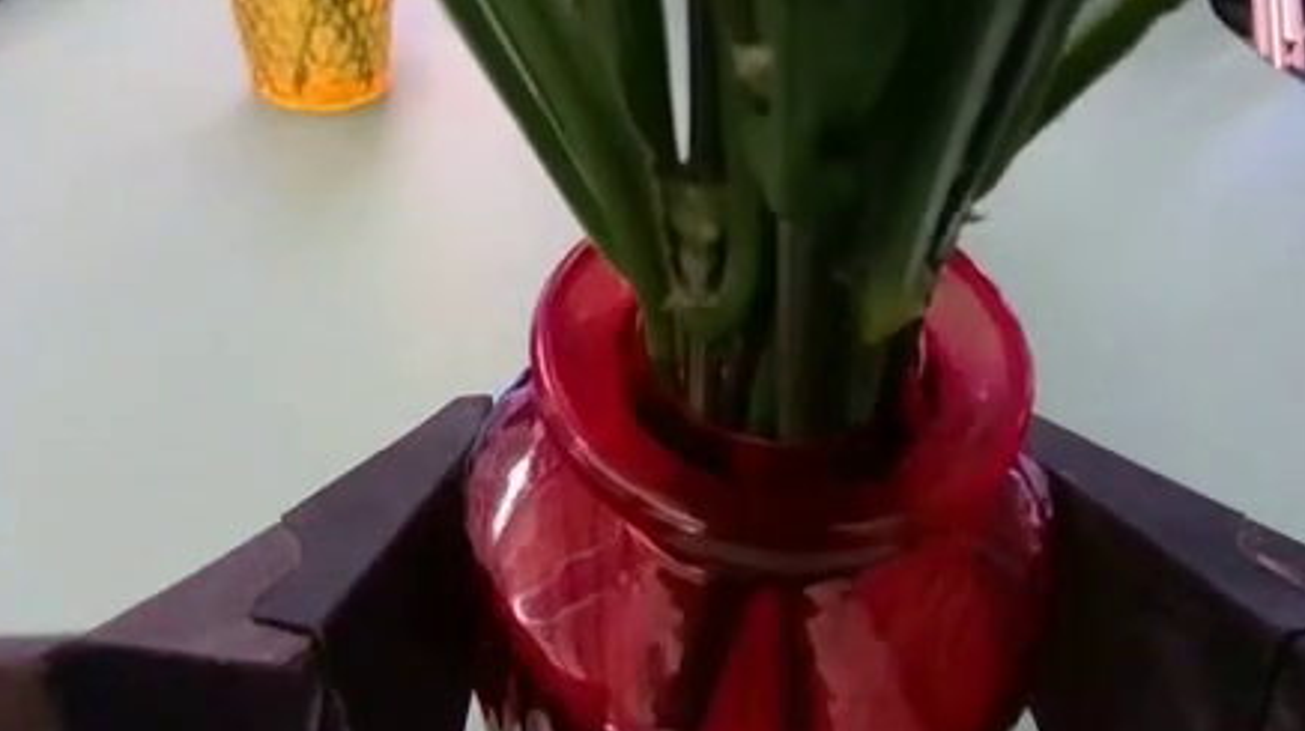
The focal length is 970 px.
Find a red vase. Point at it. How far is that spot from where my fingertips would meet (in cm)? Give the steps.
Where the fingertips would meet: at (735, 449), depth ≈ 11.0 cm
Red vase: at (765, 610), depth ≈ 7.2 cm
Forward = object depth − fingertip depth = 7.2 − 11.0 = -3.8 cm
Right of the fingertips ≈ -0.1 cm
Down from the fingertips ≈ 0.6 cm
Total distance = √(forward² + right² + down²) = √((-3.8)² + (-0.1)² + 0.6²) = 3.8 cm
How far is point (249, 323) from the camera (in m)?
0.310
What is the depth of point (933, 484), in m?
0.072
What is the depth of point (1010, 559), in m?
0.079
